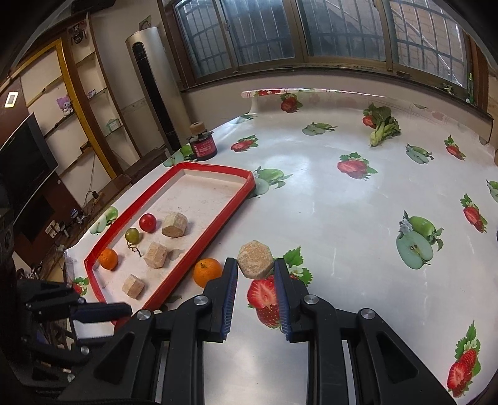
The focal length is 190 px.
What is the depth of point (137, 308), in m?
0.200
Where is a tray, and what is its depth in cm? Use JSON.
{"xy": [208, 193], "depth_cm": 33.6}
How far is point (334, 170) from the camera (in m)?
0.310
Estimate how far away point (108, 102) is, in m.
1.332
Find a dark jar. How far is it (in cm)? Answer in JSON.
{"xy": [201, 141], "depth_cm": 40.9}
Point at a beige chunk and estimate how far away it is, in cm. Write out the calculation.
Pixel: (255, 259)
Edges: (247, 243), (263, 278)
Apparent size = √((263 - 247)² + (278 - 243)²) = 38 px
Physical size ≈ 2.5 cm
Distance from the camera = focal length · physical size / apparent size = 190 · 2.5 / 38 = 12.5 cm
